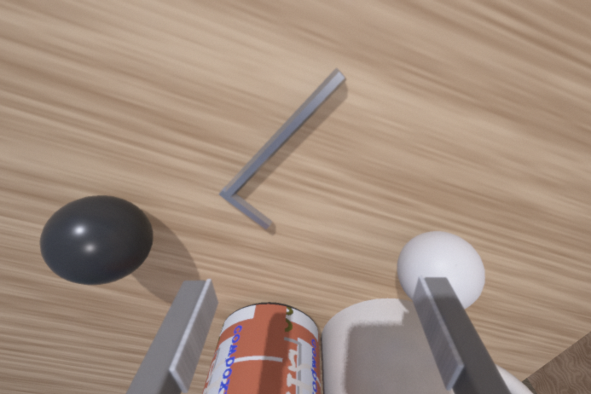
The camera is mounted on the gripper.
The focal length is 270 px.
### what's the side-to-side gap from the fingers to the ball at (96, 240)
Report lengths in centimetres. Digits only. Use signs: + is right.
-8.5

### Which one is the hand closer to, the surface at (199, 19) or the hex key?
hex key

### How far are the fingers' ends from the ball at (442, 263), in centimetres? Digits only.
6.3

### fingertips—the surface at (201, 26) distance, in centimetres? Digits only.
10.2

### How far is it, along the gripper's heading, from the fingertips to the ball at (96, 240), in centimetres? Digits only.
2.3

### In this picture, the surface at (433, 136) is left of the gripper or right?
right

